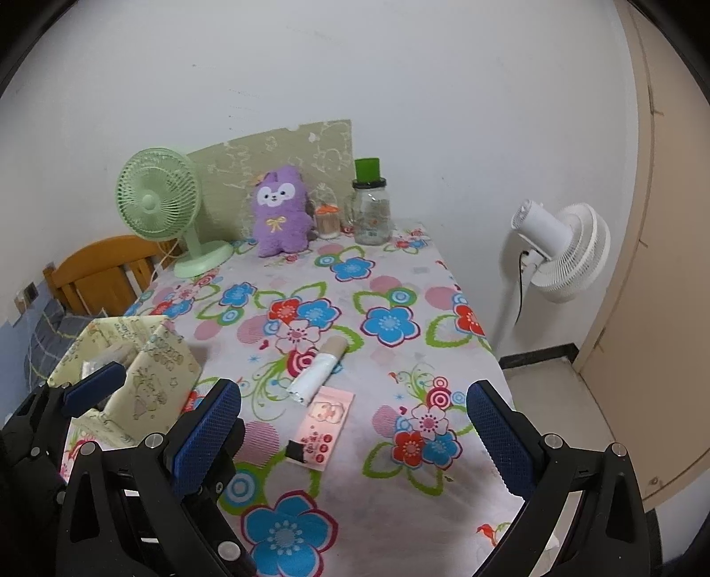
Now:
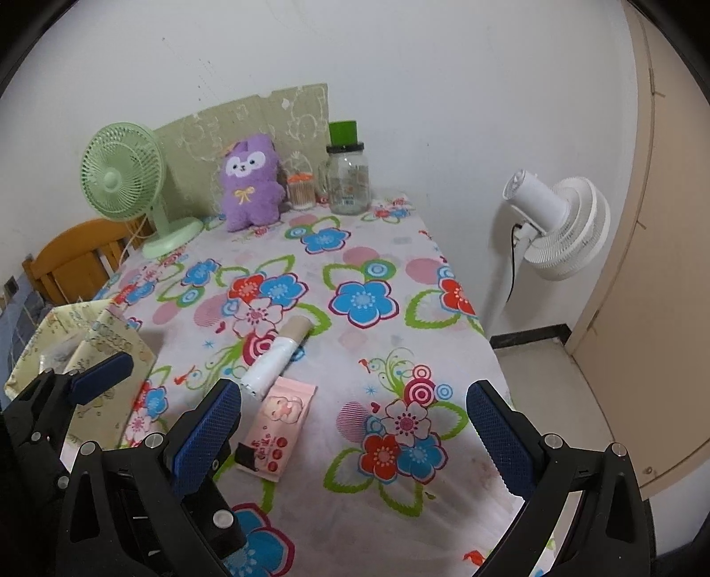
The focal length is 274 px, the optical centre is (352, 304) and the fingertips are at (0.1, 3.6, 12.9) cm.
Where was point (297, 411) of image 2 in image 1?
[339, 414]
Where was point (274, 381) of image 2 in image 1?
[318, 390]
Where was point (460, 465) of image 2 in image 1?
[472, 456]
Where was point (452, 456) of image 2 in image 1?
[466, 448]
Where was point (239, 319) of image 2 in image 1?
[281, 338]
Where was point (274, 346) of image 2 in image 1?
[317, 361]
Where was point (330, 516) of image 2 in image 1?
[368, 497]
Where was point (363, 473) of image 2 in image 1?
[395, 462]
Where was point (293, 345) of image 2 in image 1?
[334, 360]
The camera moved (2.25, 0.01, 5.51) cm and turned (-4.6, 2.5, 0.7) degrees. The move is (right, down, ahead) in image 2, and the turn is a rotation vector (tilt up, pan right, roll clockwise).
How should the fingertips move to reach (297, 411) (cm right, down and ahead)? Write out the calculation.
Same point in image 1: (339, 414)
Lens distortion: too large to triangulate
Estimated depth: about 20.9 cm
Right of the camera: about -4.5 cm
Down from the camera: about 8.8 cm
Offset = (right, down, depth) - fingertips = (-4.5, 8.8, 20.9) - (0.1, 3.6, 12.9) = (-4.6, 5.2, 8.0) cm
If I closed now, would that point be between the fingertips? no
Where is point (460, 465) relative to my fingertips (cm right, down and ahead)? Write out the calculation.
Same point in image 1: (472, 456)
Lens distortion: noticeable, but triangulation still works here
Corrected for the turn = (472, 456) rotated by (4.6, -2.5, -0.7) degrees = (455, 425)
Parallax in y = 425 - 465 = -40 px
Pixels from centre = 425 - 304 = 121 px
Depth = (focal length * move down - pixels from centre * move ahead) / parallax = (274 * 0.01 - 121 * 5.51) / (-40) = (2.74 - 666.71) / (-40) = -663.97 / (-40) = 16.6 cm
Right of the camera: about 8.0 cm
Down from the camera: about 12.0 cm
Offset = (right, down, depth) - fingertips = (8.0, 12.0, 16.6) - (0.1, 3.6, 12.9) = (7.9, 8.4, 3.7) cm
If I closed now, would that point be between the fingertips? no
